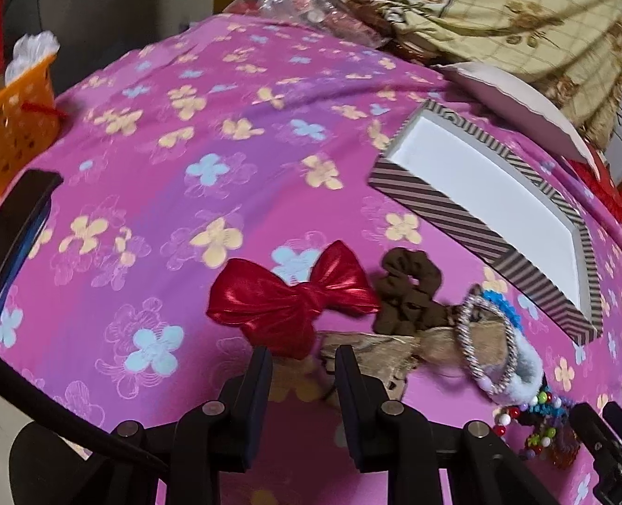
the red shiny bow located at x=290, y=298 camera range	17cm
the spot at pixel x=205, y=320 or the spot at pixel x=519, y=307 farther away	The spot at pixel x=519, y=307
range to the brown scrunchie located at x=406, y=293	18cm
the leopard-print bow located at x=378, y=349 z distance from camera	16cm
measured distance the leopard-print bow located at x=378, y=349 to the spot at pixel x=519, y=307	18cm
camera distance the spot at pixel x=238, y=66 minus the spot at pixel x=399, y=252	22cm
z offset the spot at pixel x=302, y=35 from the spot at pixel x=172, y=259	37cm
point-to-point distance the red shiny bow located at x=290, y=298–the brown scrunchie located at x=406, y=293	7cm
